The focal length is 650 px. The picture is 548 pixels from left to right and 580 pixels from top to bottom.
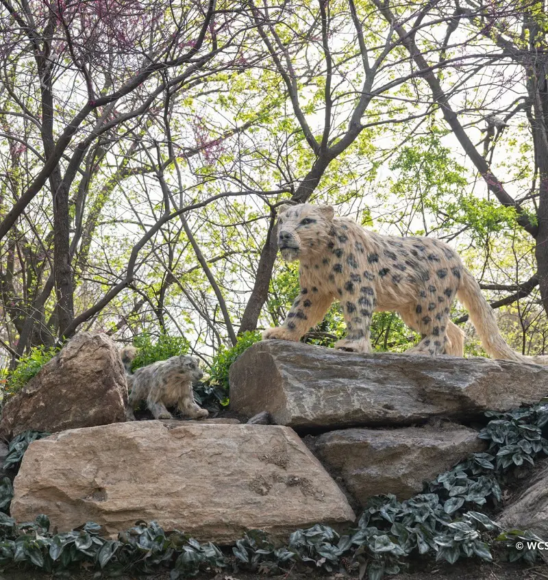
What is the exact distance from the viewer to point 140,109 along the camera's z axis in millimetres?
6832

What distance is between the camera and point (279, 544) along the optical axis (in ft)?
16.5

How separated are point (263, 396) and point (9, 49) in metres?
3.86

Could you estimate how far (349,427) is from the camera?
19.2 feet

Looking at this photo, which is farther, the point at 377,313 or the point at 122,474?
the point at 377,313

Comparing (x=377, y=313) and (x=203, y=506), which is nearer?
(x=203, y=506)

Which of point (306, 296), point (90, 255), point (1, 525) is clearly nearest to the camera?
point (1, 525)

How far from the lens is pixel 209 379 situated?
7059 mm

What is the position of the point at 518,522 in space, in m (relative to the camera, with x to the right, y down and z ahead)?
(1.87, 1.78, 5.02)

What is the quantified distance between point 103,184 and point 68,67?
5.32 metres

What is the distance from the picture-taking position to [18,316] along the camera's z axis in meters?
11.4

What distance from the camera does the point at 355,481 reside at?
5.53m

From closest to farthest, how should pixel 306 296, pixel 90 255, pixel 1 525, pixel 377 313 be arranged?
pixel 1 525
pixel 306 296
pixel 377 313
pixel 90 255

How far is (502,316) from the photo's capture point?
13.7 metres

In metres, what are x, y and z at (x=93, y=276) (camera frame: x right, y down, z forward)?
(-3.35, -0.25, 12.17)

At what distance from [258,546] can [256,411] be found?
4.98ft

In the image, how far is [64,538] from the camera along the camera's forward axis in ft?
15.3

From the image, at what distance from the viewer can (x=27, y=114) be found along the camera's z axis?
8453 millimetres

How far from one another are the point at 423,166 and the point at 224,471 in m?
6.59

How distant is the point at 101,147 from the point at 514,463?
29.3 feet

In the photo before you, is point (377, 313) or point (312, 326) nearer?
point (312, 326)

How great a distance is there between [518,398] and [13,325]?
34.8ft

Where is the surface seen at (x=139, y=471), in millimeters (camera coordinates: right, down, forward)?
(-1053, 1421, 5125)
